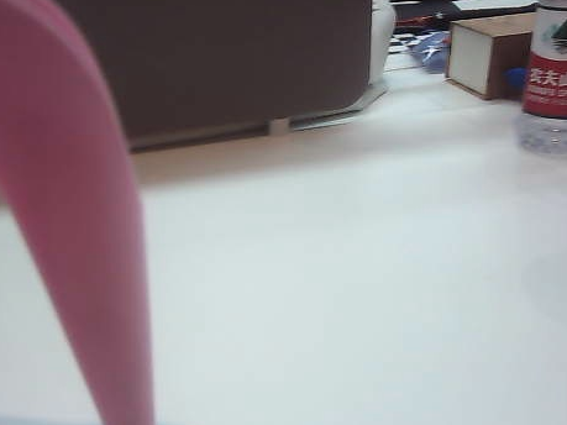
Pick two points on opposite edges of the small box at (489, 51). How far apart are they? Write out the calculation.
True size: about 10.6 cm
Edges: (485, 98), (493, 18)
Size in the image = sqrt((493 - 485)^2 + (98 - 18)^2) = 80 px
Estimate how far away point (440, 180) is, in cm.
50.4
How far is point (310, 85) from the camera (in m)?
0.618
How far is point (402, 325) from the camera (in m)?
0.332
